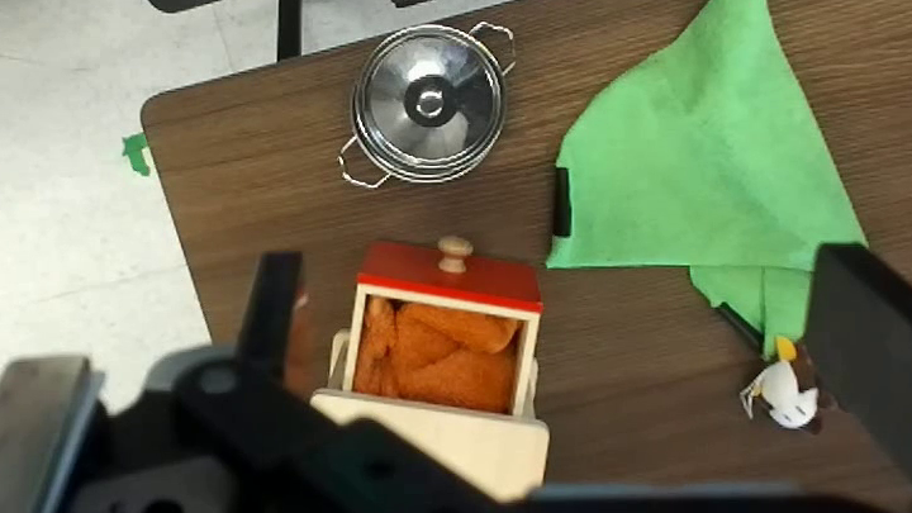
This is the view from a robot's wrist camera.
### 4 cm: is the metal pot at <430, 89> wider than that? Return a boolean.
true

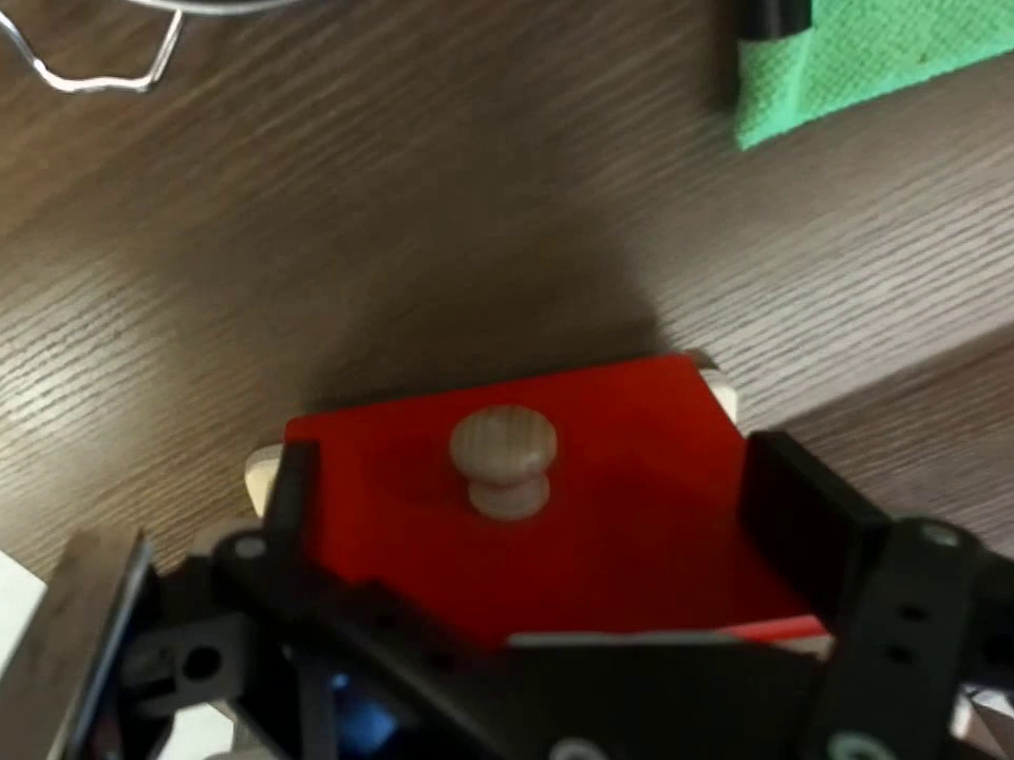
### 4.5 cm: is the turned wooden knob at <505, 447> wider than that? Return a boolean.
false

